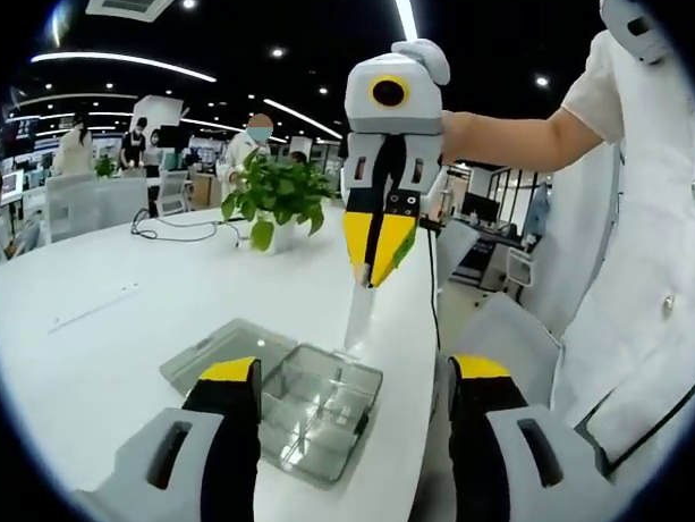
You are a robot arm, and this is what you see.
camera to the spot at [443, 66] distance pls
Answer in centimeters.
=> 12.4 centimeters
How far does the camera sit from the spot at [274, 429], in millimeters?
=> 205 millimeters
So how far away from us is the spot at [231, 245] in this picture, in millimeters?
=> 692 millimeters
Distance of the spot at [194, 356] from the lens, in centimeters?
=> 24.0 centimeters
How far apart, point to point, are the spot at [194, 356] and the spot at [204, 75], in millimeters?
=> 5150 millimeters
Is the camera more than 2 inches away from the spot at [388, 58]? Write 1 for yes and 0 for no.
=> 1
